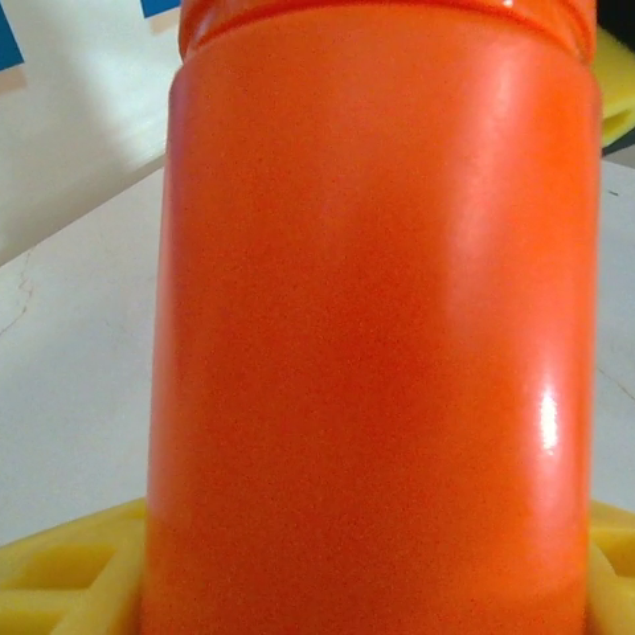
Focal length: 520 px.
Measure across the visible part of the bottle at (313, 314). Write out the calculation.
Actual span ≈ 5.5 cm
Opposite edges: (157, 309), (595, 325)
Span in the image = √((595 - 157)² + (325 - 309)²) = 438 px
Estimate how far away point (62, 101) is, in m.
0.439
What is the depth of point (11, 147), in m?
0.416
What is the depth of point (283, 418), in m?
0.055
